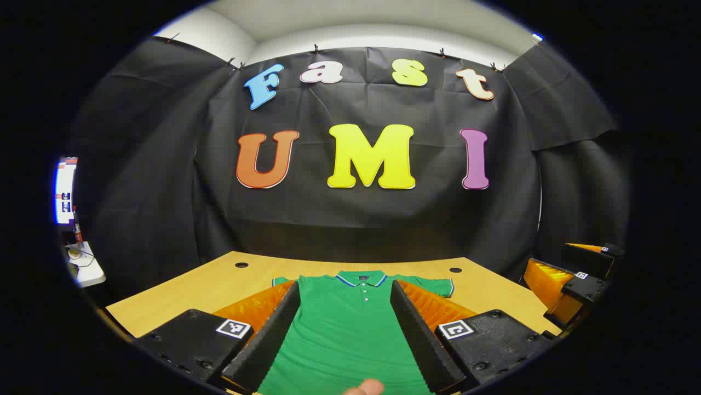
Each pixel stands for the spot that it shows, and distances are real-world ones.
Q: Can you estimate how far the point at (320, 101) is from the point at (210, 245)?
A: 85.7 centimetres.
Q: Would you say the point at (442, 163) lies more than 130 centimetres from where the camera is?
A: No.
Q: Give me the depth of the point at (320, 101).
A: 59.6 centimetres.
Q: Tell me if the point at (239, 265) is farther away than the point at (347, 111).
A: No.
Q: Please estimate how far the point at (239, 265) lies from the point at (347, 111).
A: 76.1 centimetres.
